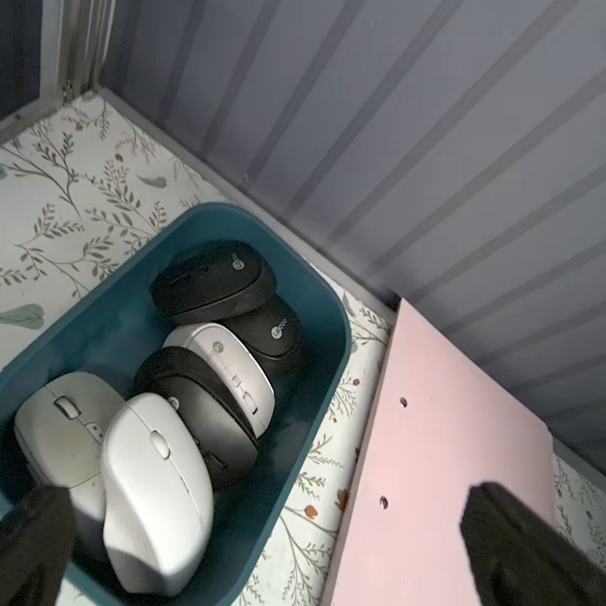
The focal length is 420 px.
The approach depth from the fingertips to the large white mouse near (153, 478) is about 9.0 centimeters.
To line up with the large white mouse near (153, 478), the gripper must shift left.
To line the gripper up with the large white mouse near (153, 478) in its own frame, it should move 5.8 centimeters to the left and 10.7 centimeters down.
